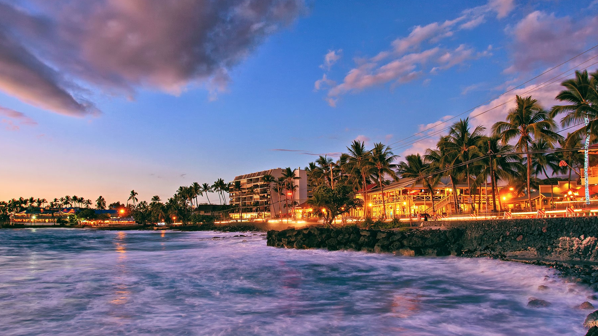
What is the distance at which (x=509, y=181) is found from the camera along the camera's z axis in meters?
60.5

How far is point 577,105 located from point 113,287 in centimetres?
3691

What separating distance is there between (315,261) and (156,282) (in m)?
12.7

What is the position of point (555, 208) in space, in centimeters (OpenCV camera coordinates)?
(2289, 359, 3588)

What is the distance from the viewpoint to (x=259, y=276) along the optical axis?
21910 mm

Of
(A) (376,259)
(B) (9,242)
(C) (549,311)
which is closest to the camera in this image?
(C) (549,311)

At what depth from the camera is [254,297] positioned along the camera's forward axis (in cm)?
1609

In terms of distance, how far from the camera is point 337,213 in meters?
55.2

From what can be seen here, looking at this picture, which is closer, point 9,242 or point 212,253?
point 212,253

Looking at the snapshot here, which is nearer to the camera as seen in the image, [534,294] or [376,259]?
[534,294]

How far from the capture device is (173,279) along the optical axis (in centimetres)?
2106

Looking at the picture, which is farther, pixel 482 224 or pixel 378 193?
pixel 378 193

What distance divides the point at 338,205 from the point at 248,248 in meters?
16.2

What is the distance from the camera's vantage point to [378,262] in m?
27.4

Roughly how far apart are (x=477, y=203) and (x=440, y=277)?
4423 cm

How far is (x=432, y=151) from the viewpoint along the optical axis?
2492 inches

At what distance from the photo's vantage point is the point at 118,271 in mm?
24464

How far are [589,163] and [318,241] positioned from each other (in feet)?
143

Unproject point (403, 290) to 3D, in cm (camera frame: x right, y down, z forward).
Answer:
(448, 525, 1723)

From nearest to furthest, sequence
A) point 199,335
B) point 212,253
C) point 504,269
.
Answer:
point 199,335 < point 504,269 < point 212,253

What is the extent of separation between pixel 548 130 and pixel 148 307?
131ft

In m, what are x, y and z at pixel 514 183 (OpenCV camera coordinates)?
(35.51, 2.45, 65.66)

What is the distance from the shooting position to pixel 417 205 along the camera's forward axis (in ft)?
202
